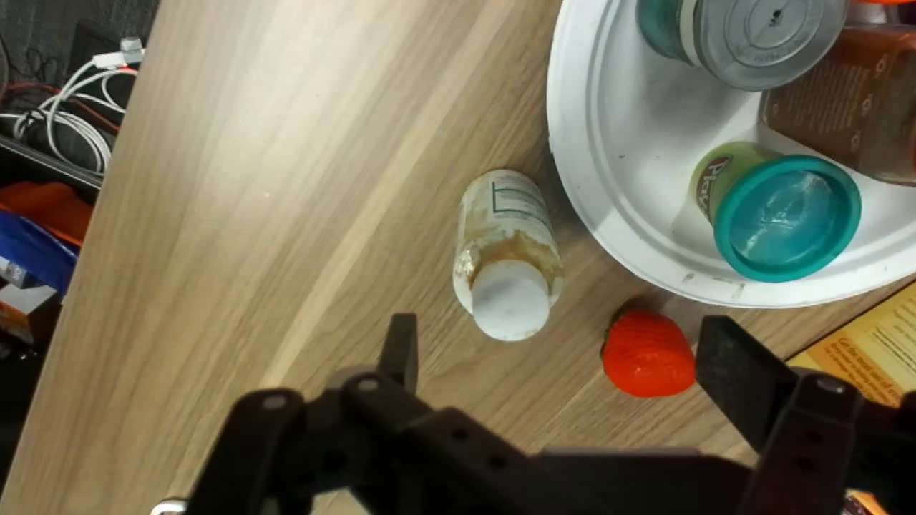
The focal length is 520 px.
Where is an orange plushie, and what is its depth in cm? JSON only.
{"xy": [647, 354], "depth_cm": 25.2}
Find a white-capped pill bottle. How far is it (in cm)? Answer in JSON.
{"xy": [510, 244], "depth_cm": 18.6}
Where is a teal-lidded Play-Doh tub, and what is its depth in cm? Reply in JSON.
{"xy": [783, 215], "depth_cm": 20.4}
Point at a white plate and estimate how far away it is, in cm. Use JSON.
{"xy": [622, 187], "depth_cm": 24.4}
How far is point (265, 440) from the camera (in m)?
0.096
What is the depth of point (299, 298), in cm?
29.5
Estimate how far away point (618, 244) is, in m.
0.247
